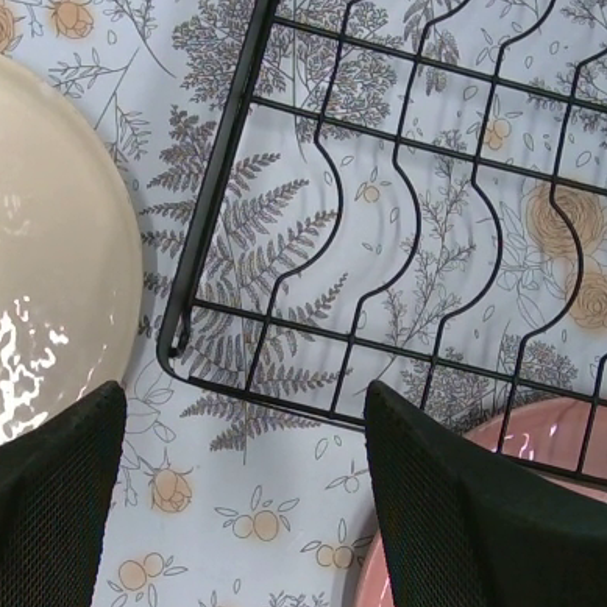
> If you cut the photo in half but wanted to keep the part of the rack at 589,227, which half would you keep, left or right?
right
> Suppose you stand behind the camera facing the same way. Which shoulder, right or left, is the glossy plate at 545,433 closer to?
right
> Should a centred tool travel towards or away from the right side of the frame to grab the rack at 589,227?
towards
